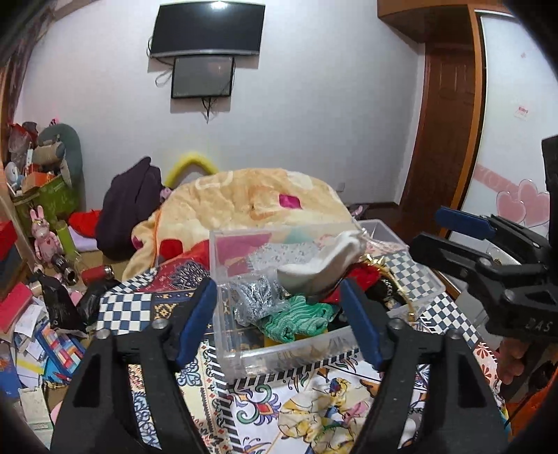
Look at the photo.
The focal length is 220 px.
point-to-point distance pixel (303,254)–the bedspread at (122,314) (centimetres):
26.8
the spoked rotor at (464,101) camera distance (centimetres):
no spoked rotor in view
